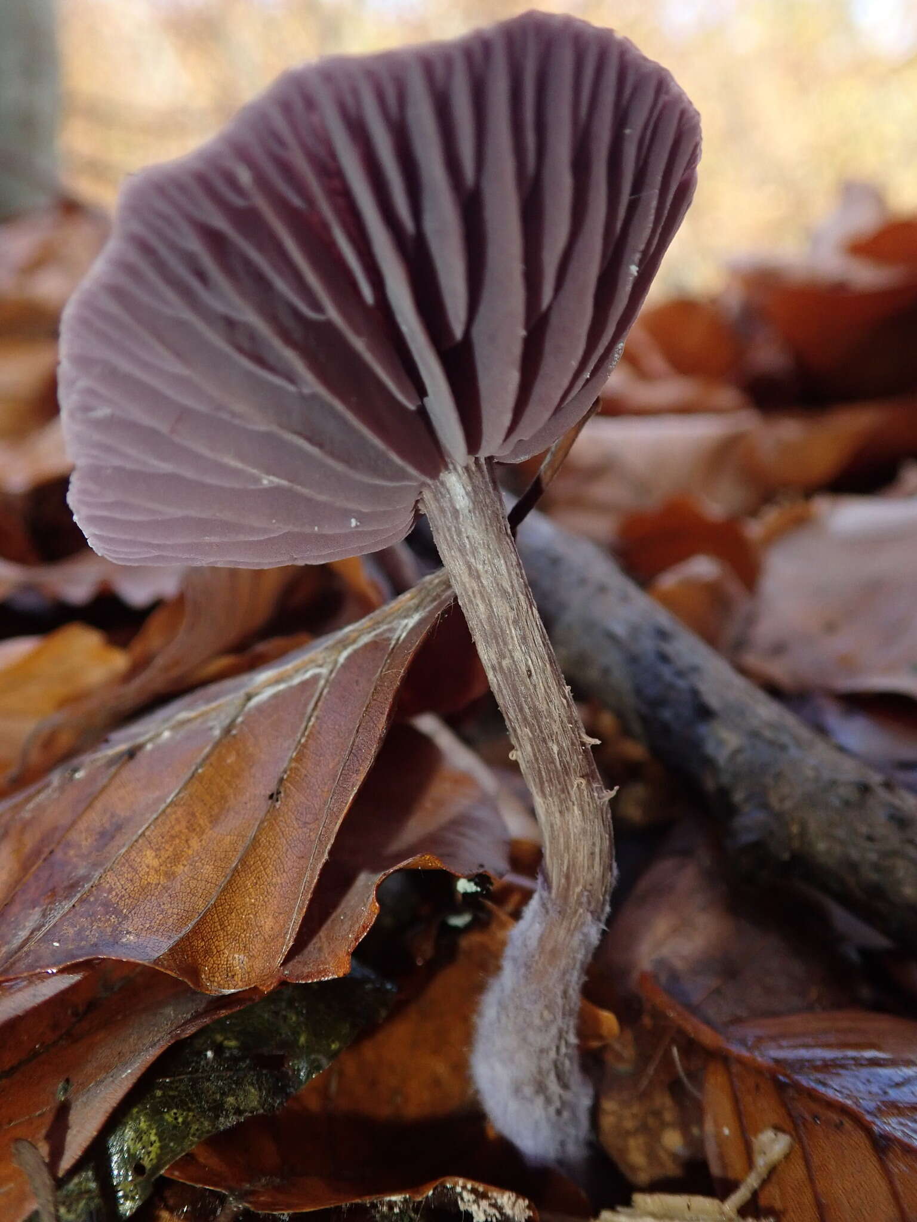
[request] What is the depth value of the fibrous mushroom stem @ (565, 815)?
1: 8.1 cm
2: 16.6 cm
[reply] 1
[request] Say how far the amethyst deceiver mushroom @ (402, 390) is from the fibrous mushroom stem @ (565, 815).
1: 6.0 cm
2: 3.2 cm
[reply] 2
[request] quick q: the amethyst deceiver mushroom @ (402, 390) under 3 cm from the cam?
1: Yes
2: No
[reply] 2
